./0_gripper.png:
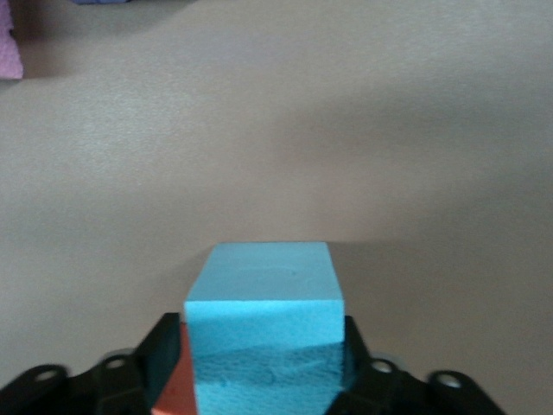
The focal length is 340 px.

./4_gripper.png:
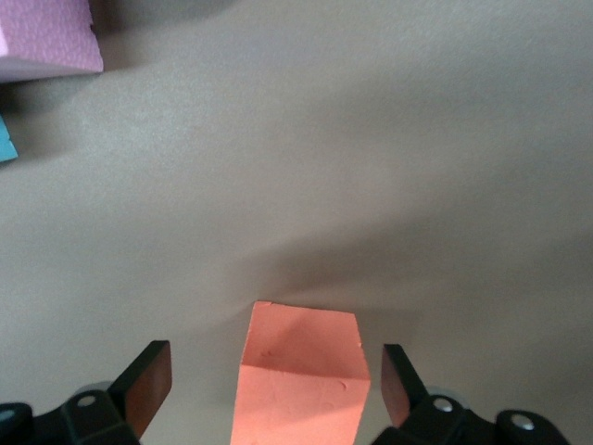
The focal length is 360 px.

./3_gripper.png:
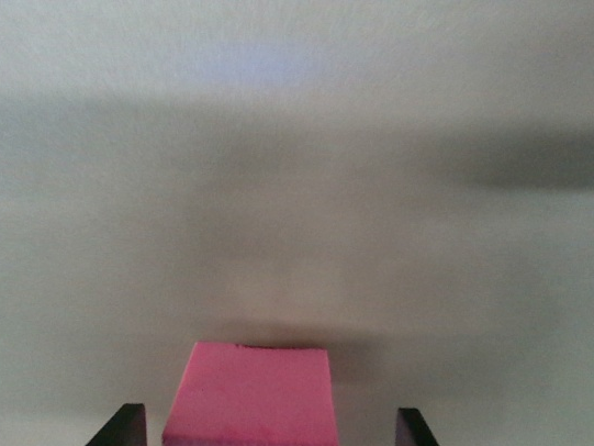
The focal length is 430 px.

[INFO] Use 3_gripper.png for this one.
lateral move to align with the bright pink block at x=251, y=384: 8 mm left
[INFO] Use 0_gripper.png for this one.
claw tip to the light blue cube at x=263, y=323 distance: 46 mm
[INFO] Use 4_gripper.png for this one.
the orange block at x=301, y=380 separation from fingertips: 14 mm
